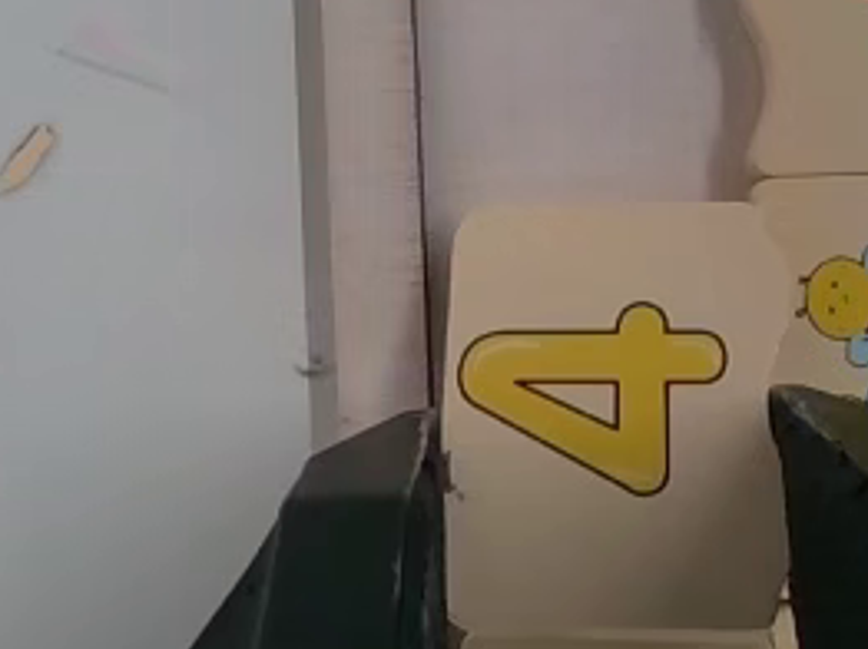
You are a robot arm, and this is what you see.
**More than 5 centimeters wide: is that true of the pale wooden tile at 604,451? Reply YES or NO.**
NO

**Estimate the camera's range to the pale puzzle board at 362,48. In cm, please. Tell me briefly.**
Maybe 11.7 centimeters.

